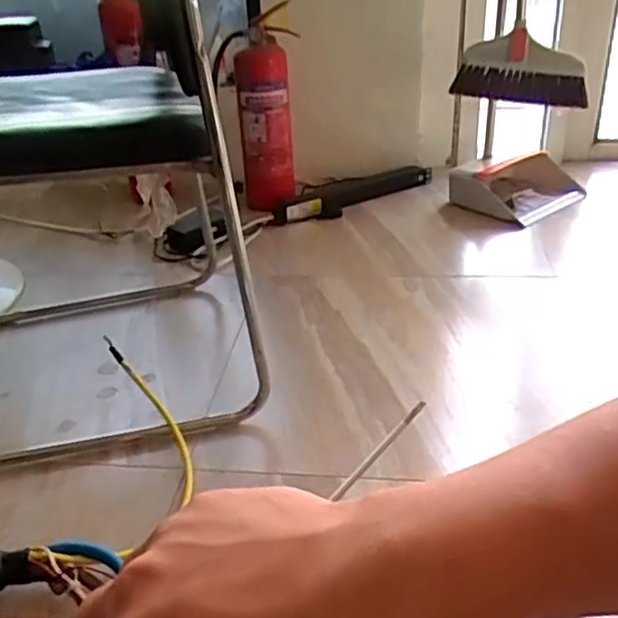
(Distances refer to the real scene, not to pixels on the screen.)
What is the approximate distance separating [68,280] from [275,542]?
136.6 centimetres

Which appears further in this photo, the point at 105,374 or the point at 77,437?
the point at 105,374

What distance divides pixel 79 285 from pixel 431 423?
84.6 cm

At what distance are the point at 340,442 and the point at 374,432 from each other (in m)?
0.058

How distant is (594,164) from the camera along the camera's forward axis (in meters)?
1.938

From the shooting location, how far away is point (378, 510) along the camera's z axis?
0.219 m

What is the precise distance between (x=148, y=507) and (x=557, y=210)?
4.023 feet

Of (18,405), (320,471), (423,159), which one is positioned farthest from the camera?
(423,159)

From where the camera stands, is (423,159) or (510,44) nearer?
(510,44)

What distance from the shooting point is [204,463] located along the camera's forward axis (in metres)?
0.941

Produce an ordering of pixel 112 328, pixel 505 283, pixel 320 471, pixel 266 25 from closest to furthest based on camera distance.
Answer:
pixel 320 471 < pixel 112 328 < pixel 505 283 < pixel 266 25

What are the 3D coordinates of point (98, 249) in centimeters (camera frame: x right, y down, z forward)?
(-52.2, -14.6, 168.0)

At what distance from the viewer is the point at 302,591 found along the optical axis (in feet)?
0.648

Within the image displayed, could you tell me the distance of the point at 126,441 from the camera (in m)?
0.970

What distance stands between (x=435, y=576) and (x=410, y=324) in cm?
102.1

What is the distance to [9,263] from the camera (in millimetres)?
1517

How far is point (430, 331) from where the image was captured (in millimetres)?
1194

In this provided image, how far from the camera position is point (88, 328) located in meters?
1.215

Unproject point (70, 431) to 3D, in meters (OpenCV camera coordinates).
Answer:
(-0.357, 0.183, 1.008)

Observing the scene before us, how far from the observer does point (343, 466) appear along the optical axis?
91.3cm

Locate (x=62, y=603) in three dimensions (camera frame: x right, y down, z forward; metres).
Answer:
(-0.271, 0.325, 0.738)

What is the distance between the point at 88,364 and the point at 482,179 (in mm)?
1037

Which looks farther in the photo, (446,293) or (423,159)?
(423,159)
